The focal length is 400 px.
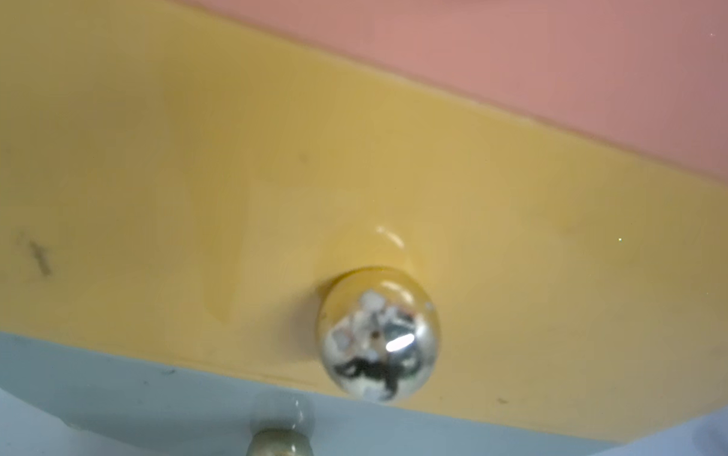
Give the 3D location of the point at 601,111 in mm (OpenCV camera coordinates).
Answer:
(26, -12, 54)

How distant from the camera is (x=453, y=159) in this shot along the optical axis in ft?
0.17

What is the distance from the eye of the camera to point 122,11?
0.04 meters

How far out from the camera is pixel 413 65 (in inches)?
1.91

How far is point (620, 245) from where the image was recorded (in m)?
0.06

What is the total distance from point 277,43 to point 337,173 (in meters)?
0.01

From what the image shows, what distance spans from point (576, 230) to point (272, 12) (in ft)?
0.15

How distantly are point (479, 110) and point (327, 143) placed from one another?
0.70 inches

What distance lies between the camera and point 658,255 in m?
0.06

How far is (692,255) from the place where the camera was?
0.07 metres

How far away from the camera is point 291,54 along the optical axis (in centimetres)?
4.6

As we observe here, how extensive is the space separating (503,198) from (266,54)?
3.4cm

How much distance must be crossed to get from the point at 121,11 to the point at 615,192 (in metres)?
0.06

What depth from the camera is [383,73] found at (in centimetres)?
4.8

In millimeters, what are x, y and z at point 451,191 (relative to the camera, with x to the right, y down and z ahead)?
(10, -4, 55)

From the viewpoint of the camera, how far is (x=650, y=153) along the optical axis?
0.06 meters

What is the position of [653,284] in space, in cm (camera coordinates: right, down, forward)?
(4.1, 0.8, 6.7)
